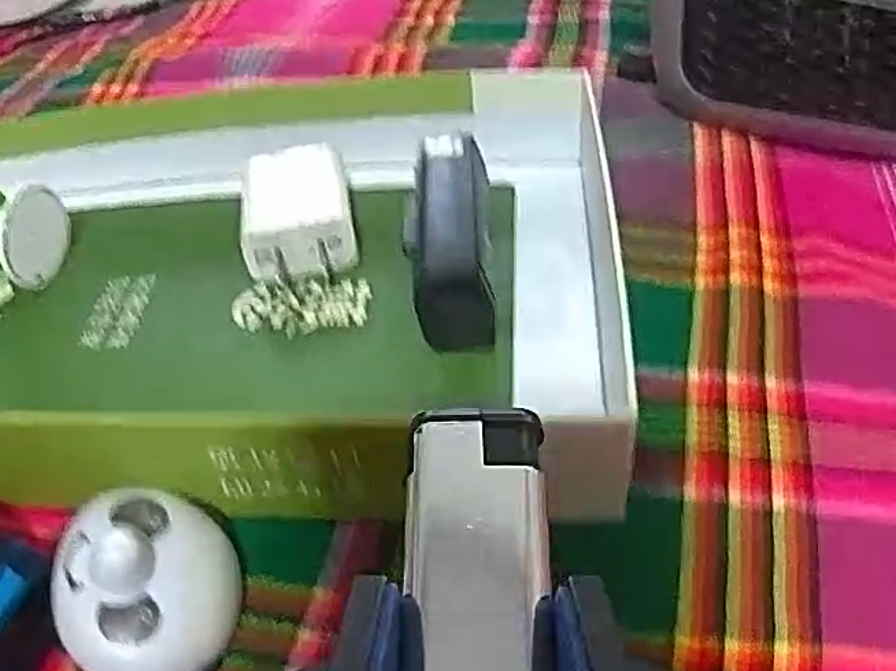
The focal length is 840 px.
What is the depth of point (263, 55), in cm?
35.5
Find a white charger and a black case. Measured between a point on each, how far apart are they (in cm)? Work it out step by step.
White charger: at (299, 221), depth ≈ 23.1 cm
Black case: at (454, 241), depth ≈ 20.7 cm
Offset across the image ≈ 4.5 cm
Depth offset = 23.1 − 20.7 = 2.4 cm
Straight-line distance = √(offset across the image² + depth offset²) = √(4.5² + 2.4²) = 5.1 cm
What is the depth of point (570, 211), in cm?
25.7
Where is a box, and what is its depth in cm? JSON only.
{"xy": [200, 453], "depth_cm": 16.9}
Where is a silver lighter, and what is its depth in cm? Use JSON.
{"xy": [474, 570], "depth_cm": 12.5}
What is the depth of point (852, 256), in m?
0.238
